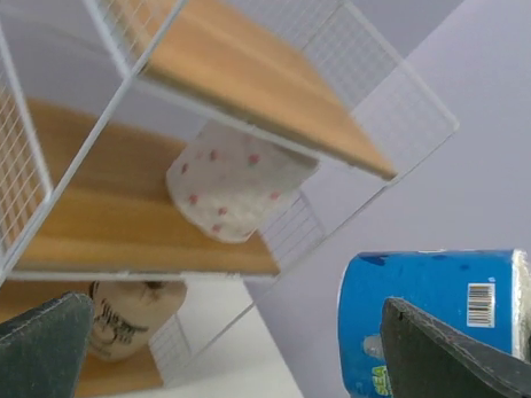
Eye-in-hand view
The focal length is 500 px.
From where this photo was taken, how far away is the wooden board near (221, 59)?
(A) 0.17 metres (B) 0.08 metres (C) 0.34 metres
(C)
Along the gripper's pointing direction, would the blue-wrapped paper towel roll near (474, 288) lie beyond a 0.1 metres advance?
(A) Yes (B) No
(B)
How far should you strafe to line up with the blue-wrapped paper towel roll near (474, 288)?
(A) 0.13 metres left (B) 0.13 metres right
(B)
In order to align with the wooden board near (221, 59), should the arm translate left or right?
(A) left (B) right
(A)
